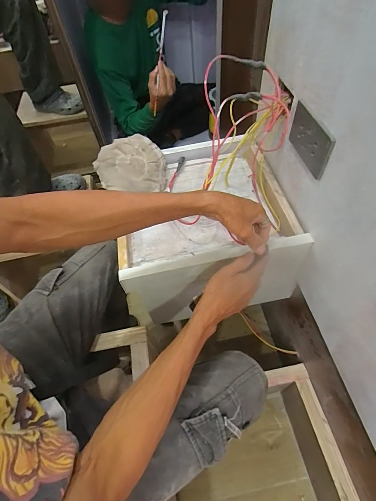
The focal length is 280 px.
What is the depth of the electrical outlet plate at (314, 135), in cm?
46.3
